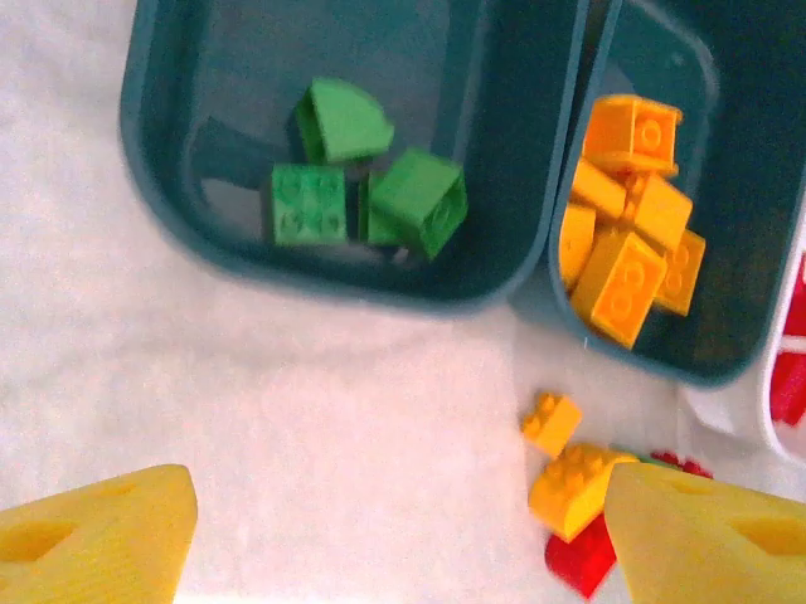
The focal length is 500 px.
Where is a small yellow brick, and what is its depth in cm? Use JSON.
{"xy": [549, 427], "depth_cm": 28.0}
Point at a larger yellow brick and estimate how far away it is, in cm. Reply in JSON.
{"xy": [567, 500], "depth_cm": 27.2}
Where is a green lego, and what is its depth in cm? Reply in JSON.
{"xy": [343, 125], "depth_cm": 20.7}
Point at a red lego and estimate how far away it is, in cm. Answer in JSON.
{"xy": [787, 384], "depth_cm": 33.7}
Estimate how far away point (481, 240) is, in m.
0.242
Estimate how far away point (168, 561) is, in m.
0.084
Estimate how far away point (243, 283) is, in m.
0.226
